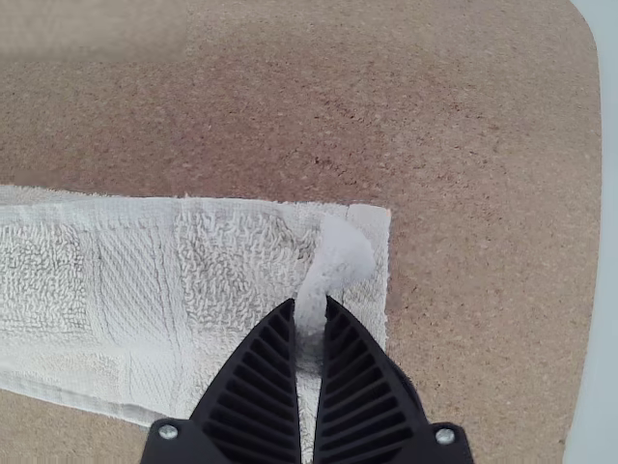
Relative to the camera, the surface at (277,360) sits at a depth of 4.9 inches.
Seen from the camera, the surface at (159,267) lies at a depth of 7.3 inches.
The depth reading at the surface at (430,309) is 8.0 inches.
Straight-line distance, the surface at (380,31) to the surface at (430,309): 4.8 inches.
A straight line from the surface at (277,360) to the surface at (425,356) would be 3.6 inches long.
